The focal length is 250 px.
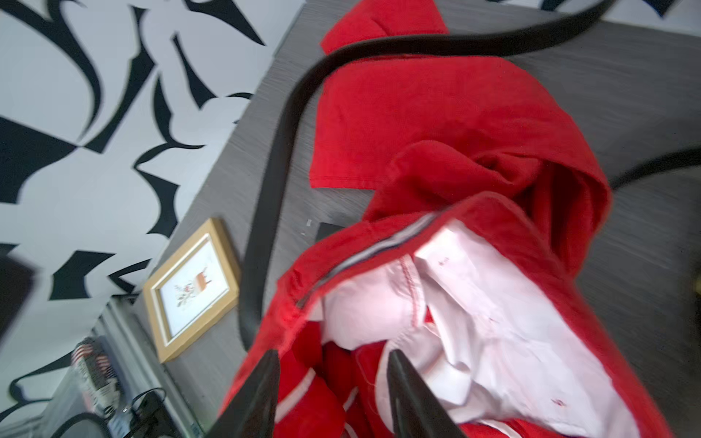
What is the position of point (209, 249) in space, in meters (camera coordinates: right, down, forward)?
(-0.215, 0.045, 0.410)

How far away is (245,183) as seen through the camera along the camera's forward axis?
439 mm

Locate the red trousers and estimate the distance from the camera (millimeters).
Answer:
(436,125), 279 millimeters

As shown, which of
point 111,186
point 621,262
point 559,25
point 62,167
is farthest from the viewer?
point 111,186

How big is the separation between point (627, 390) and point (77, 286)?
694 millimetres

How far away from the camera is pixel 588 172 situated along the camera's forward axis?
0.589 ft

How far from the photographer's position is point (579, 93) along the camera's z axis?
0.273m

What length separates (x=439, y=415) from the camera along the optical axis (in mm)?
62

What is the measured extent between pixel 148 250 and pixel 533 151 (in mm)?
623

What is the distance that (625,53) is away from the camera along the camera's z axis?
0.870 feet

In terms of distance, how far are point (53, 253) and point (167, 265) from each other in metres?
0.154

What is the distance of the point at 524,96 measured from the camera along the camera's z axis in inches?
9.04

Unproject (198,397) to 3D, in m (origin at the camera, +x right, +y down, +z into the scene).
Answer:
(-0.223, 0.263, 0.391)

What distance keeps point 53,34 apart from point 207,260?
1.019 feet

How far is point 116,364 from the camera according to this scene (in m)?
0.455

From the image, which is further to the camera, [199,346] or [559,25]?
[199,346]

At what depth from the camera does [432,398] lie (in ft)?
0.224

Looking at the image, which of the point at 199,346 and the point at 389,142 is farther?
the point at 199,346
